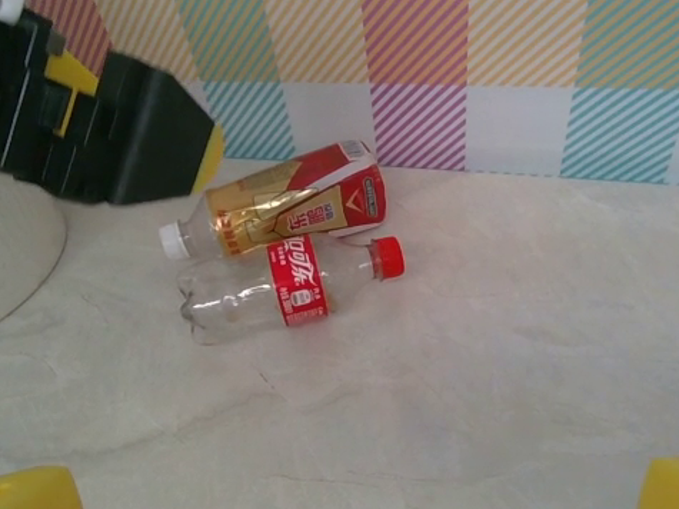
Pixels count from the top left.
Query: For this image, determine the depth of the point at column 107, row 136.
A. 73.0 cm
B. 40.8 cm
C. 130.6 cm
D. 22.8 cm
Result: D
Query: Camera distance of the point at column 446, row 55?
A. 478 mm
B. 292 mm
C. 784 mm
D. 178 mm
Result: A
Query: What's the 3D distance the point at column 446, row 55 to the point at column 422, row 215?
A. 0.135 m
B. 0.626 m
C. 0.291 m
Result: A
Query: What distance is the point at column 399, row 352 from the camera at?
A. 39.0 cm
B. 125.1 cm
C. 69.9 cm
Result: A
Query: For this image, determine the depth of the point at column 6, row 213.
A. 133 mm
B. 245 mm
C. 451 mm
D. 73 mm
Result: C
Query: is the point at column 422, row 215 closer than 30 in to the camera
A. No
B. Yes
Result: B
